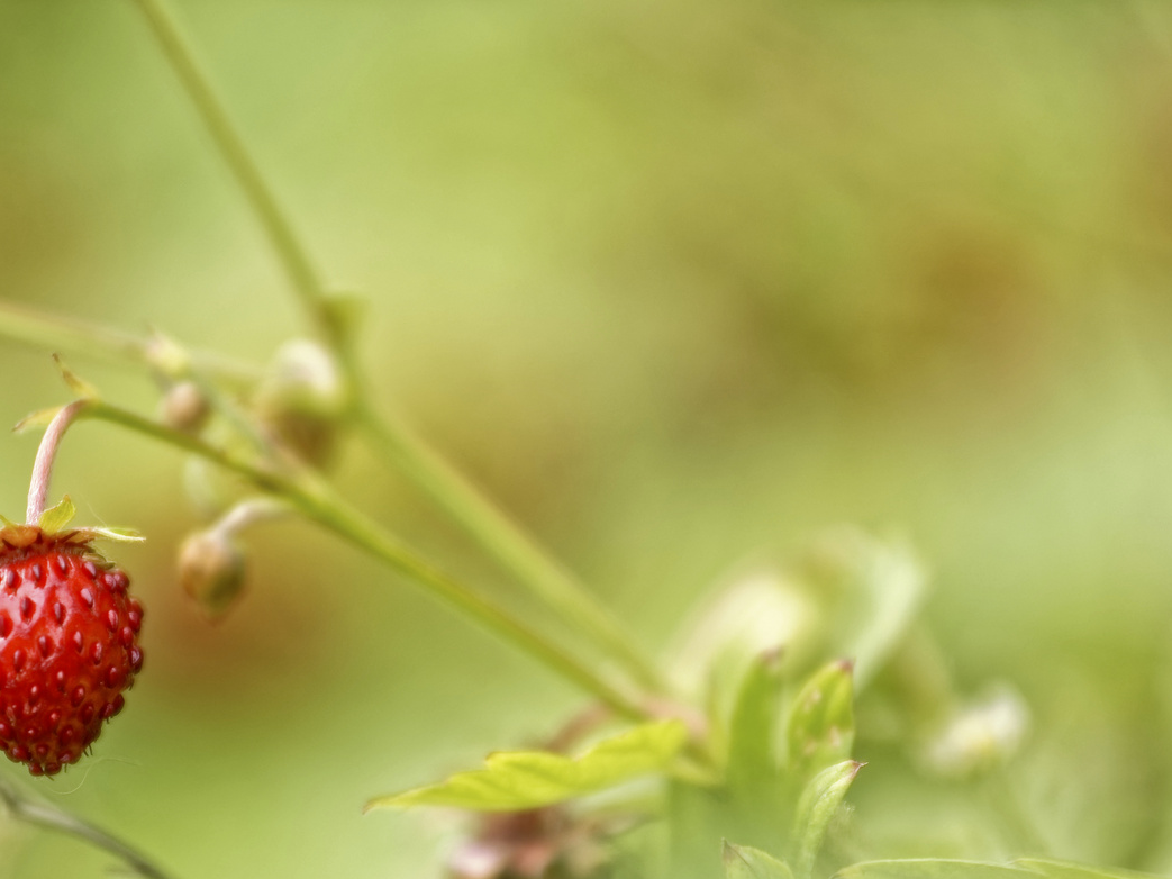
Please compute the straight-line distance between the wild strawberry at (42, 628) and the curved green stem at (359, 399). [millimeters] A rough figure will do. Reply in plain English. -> The estimated distance from the curved green stem at (359, 399) to the wild strawberry at (42, 628) is 36 mm.
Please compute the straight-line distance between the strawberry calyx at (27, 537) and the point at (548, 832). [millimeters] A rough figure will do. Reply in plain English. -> The estimated distance from the point at (548, 832) to the strawberry calyx at (27, 537) is 42 mm.
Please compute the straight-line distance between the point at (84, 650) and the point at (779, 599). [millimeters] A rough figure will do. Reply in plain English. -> The estimated distance from the point at (779, 599) to the point at (84, 650) is 64 mm.
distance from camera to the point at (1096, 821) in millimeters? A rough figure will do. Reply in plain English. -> The point at (1096, 821) has a depth from the camera of 212 mm.
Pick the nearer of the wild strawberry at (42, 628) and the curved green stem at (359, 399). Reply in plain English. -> For the wild strawberry at (42, 628) versus the curved green stem at (359, 399), closer to the camera is the wild strawberry.
